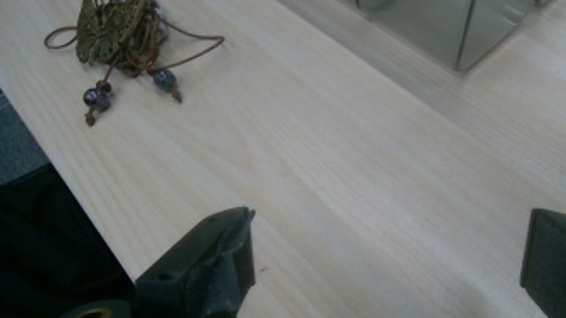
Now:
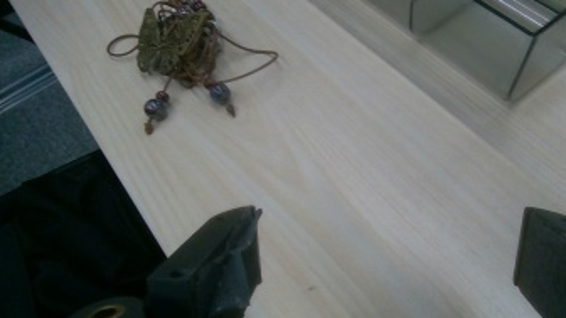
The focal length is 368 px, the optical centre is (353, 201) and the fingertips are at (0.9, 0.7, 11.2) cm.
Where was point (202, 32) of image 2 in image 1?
[143, 18]
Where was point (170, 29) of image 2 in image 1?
[108, 16]
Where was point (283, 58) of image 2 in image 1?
[231, 42]
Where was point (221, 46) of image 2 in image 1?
[166, 33]
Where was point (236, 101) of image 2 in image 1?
[182, 88]
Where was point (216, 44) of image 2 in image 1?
[158, 30]
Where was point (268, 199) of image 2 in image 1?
[217, 182]
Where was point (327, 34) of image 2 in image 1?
[275, 17]
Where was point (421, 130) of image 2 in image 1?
[373, 104]
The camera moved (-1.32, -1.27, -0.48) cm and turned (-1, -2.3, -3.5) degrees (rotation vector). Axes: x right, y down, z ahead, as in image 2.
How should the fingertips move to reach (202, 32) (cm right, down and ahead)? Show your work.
Same point in image 1: (143, 18)
Lens distortion: small
Corrected for the turn = (143, 18) rotated by (1, 2.3, 3.5) degrees = (172, 2)
Disparity in x = 172 − 202 = -30 px
Pixels from centre = 172 − 353 = -181 px
Depth = (focal length × move right − pixels from centre × move ahead) / disparity = (368 × (-1.32) − (-181) × (-0.48)) / (-30) = (-485.76 − 86.88) / (-30) = -572.64 / (-30) = 19.1 cm
Right of the camera = (x − centre x) × depth / focal length = (202 − 353) × 19.1 / 368 = -7.8 cm
Down from the camera = (y − centre y) × depth / focal length = (32 − 201) × 19.1 / 368 = -8.8 cm
Offset = (right, down, depth) − fingertips = (-7.8, -8.8, 19.1) − (0.9, 0.7, 11.2) = (-8.7, -9.5, 7.9) cm
Between the fingers? no
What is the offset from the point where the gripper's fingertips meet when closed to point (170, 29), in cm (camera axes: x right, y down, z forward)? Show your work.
Same point in image 1: (108, 16)
Lens distortion: small
Corrected for the turn = (108, 16) rotated by (1, 2.3, 3.5) degrees = (138, -1)
Disparity in x = 138 − 170 = -32 px
Pixels from centre = 138 − 353 = -215 px
Depth = (focal length × move right − pixels from centre × move ahead) / disparity = (368 × (-1.32) − (-215) × (-0.48)) / (-32) = (-485.76 − 103.2) / (-32) = -588.96 / (-32) = 18.4 cm
Right of the camera ≈ -9.3 cm
Down from the camera ≈ -8.7 cm
Offset = (right, down, depth) − fingertips = (-9.3, -8.7, 18.4) − (0.9, 0.7, 11.2) = (-10.2, -9.4, 7.2) cm
Between the fingers? no
